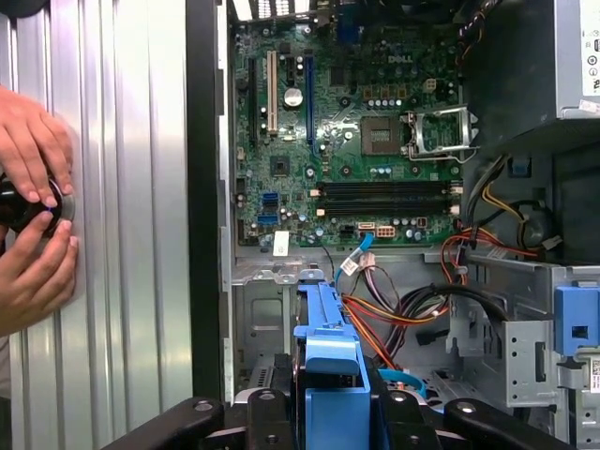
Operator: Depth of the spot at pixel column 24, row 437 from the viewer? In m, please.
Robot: 0.424 m
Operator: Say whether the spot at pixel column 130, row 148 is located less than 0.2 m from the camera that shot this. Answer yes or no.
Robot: no
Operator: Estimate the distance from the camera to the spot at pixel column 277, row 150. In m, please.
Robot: 0.403 m
